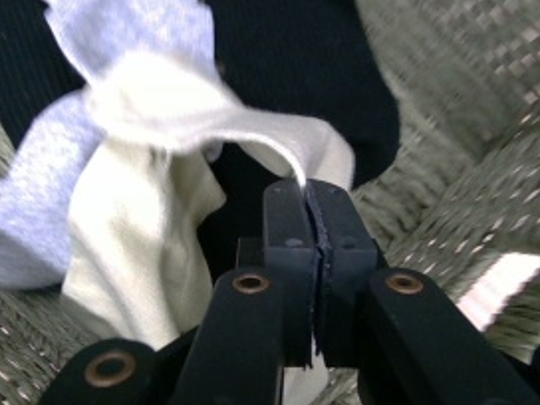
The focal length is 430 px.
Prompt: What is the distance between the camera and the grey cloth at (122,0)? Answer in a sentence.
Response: The range from the camera to the grey cloth at (122,0) is 18.0 cm.

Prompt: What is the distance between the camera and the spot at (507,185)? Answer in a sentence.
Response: The range from the camera to the spot at (507,185) is 17.7 cm.

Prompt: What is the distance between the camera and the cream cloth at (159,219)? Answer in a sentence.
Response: The range from the camera to the cream cloth at (159,219) is 16.0 cm.

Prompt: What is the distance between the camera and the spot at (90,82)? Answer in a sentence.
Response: The range from the camera to the spot at (90,82) is 16.0 cm.

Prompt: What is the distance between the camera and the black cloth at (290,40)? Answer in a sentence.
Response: The range from the camera to the black cloth at (290,40) is 20.6 cm.

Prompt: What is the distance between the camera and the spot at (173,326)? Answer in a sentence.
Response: The range from the camera to the spot at (173,326) is 16.1 cm.

